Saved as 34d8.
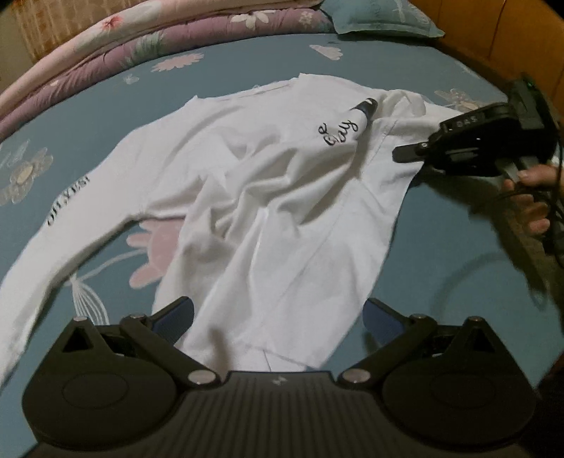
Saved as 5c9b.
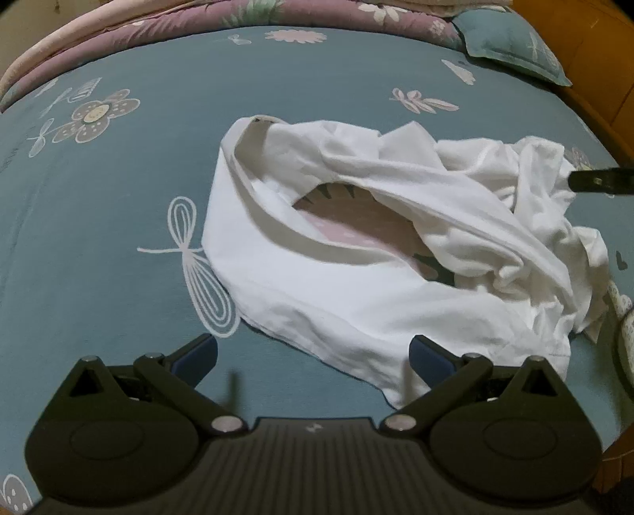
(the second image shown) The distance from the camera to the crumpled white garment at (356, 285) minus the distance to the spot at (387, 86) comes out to -0.212 metres.
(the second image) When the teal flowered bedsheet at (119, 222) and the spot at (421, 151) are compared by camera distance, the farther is the teal flowered bedsheet at (119, 222).
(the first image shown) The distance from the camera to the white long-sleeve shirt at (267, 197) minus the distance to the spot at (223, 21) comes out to -0.362 metres.
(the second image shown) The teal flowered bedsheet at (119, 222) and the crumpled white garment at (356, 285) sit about 0.226 metres from each other.
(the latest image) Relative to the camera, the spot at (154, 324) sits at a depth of 0.194 metres.
